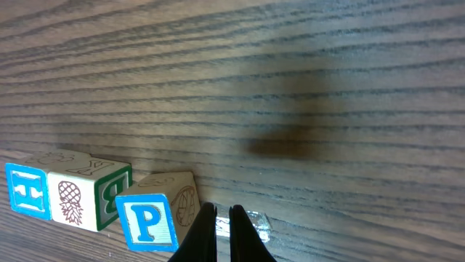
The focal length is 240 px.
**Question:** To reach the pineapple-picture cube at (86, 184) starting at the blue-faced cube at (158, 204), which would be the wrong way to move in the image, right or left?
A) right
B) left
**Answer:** A)

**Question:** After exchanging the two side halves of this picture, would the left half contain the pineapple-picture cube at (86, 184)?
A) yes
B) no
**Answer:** B)

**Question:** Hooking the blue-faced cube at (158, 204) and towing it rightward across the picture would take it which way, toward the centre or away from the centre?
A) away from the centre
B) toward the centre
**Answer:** B)

